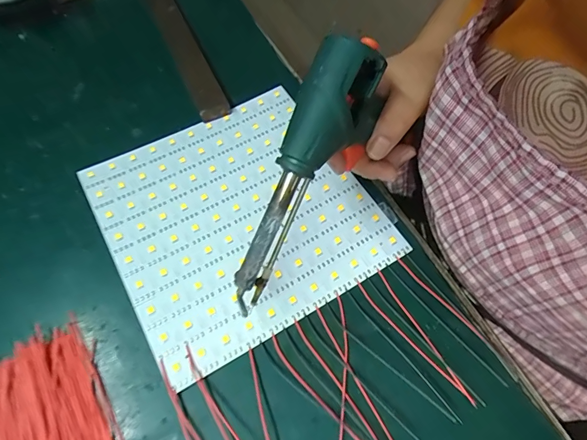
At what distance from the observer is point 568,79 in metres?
0.210

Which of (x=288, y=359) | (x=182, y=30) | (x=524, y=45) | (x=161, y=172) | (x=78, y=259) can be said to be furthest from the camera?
(x=182, y=30)

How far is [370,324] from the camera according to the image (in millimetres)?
295

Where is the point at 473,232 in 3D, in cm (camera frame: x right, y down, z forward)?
(12.5, 0.9, 26.9)

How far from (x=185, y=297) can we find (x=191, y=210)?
77mm

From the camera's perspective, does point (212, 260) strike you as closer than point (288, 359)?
No

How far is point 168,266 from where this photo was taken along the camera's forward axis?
0.311m

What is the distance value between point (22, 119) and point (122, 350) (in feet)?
0.889

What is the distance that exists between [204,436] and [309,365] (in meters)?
0.085

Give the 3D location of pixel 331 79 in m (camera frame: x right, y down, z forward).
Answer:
(0.022, -0.083, 0.228)

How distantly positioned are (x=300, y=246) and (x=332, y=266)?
0.031 meters

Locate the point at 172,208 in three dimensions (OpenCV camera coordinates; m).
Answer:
(-0.105, -0.010, 0.336)

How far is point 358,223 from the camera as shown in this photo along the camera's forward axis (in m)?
0.332

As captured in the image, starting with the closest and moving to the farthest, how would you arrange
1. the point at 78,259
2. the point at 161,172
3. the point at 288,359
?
1. the point at 288,359
2. the point at 78,259
3. the point at 161,172

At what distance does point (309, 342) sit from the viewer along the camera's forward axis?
289 millimetres

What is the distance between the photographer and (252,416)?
0.875 ft

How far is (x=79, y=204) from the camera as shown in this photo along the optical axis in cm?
33.3

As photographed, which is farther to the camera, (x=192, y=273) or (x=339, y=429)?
(x=192, y=273)

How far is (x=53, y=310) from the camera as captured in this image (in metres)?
0.294

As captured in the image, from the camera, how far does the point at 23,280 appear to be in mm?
307

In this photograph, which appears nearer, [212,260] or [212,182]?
[212,260]

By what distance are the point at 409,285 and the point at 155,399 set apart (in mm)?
207

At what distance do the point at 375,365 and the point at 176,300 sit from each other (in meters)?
0.158
